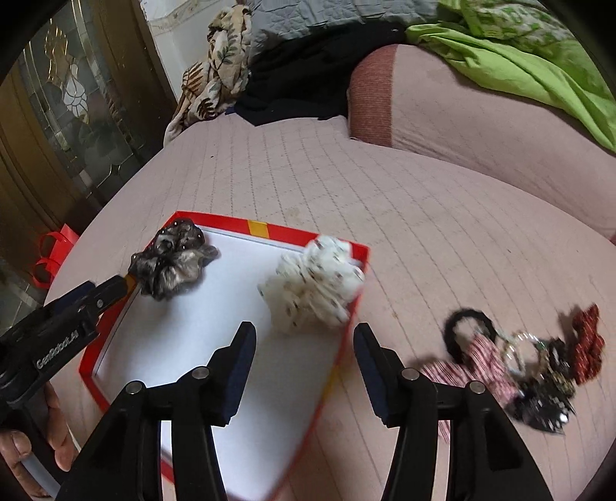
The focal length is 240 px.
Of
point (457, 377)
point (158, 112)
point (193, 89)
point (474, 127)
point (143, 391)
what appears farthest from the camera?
point (158, 112)

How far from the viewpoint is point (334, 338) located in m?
0.194

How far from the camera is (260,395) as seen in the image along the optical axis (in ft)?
0.566

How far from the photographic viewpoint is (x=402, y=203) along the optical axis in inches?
11.12

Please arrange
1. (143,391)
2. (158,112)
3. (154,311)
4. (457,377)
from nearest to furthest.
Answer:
(143,391)
(457,377)
(154,311)
(158,112)

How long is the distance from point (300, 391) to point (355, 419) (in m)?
0.052

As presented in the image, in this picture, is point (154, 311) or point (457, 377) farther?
point (154, 311)

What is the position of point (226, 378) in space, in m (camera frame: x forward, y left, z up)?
(0.075, 0.028, -0.040)

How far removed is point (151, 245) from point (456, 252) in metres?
0.343

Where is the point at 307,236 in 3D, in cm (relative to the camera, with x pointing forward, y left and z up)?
(23.8, -0.3, 3.0)

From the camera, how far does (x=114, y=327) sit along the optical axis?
0.221 m

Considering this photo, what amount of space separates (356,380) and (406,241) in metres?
0.158

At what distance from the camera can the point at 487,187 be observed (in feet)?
0.936

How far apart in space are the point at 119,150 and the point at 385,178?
3.339 ft

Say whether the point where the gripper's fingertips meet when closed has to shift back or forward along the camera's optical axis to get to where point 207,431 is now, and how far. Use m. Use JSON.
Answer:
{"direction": "back", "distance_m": 0.077}

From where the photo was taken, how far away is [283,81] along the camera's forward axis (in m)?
0.422

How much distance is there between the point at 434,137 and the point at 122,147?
1.088m

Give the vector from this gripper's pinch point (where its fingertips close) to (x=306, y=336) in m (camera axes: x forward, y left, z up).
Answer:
(0.069, -0.001, -0.024)

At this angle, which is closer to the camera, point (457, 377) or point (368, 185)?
point (457, 377)

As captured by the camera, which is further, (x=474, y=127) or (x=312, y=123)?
(x=312, y=123)

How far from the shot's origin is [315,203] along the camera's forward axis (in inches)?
12.03

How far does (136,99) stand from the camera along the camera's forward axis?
2.027 ft

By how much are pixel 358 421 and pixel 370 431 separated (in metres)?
0.014

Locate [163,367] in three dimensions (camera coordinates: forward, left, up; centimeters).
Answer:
(19.2, 14.3, -10.2)

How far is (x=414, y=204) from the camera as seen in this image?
0.915ft

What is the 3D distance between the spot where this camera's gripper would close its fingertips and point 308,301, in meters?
0.054

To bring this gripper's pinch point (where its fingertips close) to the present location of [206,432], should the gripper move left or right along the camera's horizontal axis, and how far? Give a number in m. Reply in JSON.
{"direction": "left", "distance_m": 0.029}
